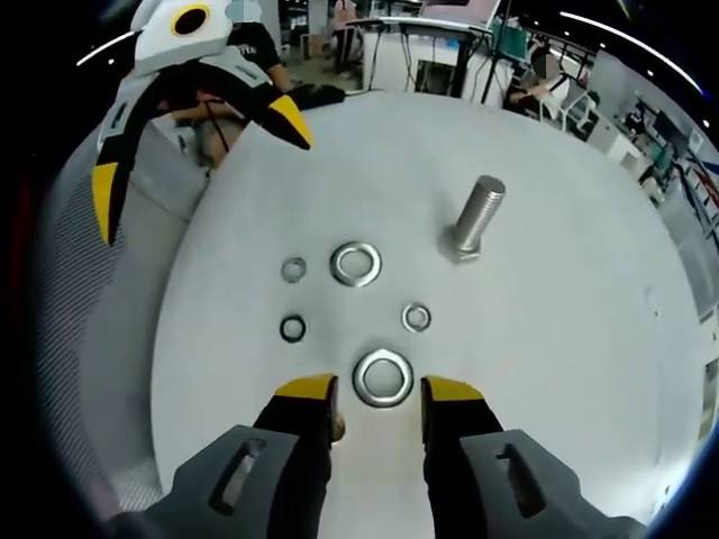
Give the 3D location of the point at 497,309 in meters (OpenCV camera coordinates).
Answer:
(0.089, 0.024, 0.147)

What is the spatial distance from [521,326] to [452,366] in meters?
0.06

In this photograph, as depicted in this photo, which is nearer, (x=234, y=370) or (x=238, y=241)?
(x=234, y=370)

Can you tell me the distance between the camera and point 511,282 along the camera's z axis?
158 mm

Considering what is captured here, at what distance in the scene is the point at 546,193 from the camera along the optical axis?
0.722ft

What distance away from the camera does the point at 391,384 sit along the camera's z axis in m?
0.12

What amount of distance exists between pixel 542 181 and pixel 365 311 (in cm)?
28.3

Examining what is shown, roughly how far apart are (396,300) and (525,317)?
9.7 cm

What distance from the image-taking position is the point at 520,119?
0.35 meters

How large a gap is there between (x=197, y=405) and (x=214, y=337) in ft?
0.17

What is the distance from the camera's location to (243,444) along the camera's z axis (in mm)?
52

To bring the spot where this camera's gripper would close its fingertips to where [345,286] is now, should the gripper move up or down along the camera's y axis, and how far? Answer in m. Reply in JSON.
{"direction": "up", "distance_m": 0.054}

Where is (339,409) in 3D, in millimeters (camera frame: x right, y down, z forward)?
(-16, 75, 117)

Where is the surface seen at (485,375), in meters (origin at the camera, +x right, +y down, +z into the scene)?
(0.072, 0.062, 0.125)

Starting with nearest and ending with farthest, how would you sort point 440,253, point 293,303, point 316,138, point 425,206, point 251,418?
point 251,418, point 293,303, point 440,253, point 425,206, point 316,138

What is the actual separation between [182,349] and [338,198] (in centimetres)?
17.5

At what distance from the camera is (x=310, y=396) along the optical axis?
8.3 cm

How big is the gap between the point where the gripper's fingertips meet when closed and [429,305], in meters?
0.06

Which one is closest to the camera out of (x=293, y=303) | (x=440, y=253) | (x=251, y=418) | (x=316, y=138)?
(x=251, y=418)

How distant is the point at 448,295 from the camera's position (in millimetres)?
152

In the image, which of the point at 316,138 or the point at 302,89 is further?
the point at 302,89

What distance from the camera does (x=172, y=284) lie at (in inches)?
6.01

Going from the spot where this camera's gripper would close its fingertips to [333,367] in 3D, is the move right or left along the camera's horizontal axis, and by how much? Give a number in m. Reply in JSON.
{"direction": "left", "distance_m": 0.024}

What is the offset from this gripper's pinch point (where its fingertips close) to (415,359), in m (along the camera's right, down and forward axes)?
(0.023, -0.012, 0.006)

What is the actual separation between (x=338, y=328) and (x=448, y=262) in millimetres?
90

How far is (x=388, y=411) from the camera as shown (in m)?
0.12

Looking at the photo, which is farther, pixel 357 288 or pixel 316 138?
pixel 316 138
